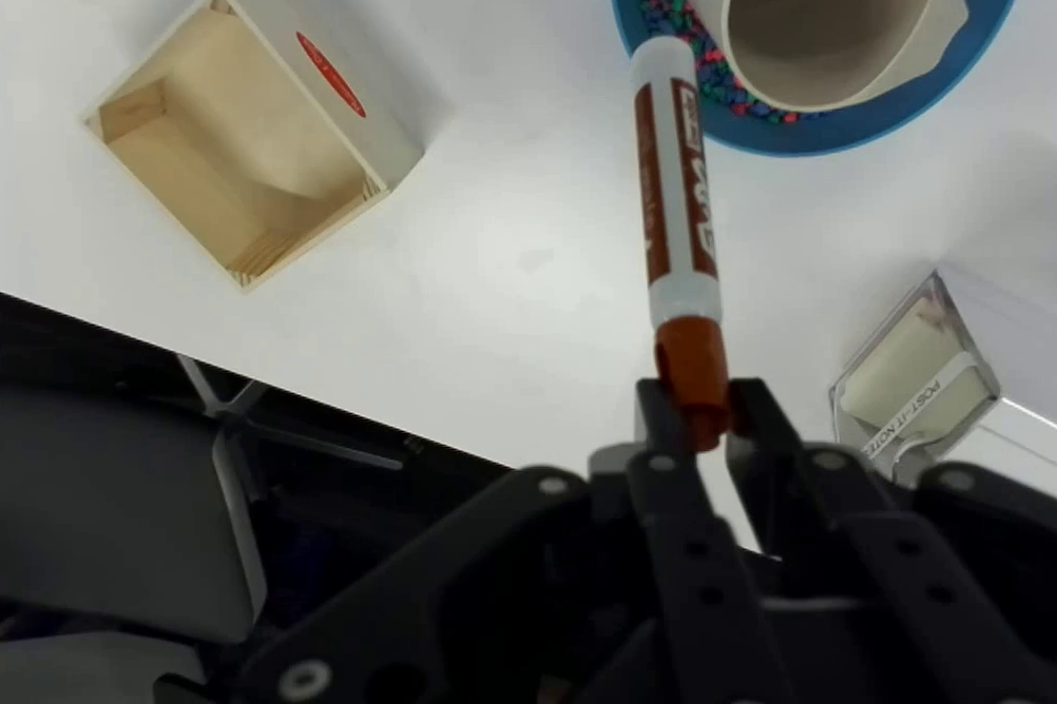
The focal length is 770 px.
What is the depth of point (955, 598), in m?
0.088
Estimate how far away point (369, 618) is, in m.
0.092
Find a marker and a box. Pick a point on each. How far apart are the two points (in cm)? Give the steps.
Marker: pixel (677, 198), depth ≈ 18.6 cm
Box: pixel (251, 124), depth ≈ 48.9 cm
Offset across the image ≈ 24.6 cm
Depth offset = 48.9 − 18.6 = 30.3 cm
Straight-line distance = √(offset across the image² + depth offset²) = √(24.6² + 30.3²) = 39.0 cm
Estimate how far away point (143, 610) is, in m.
1.152
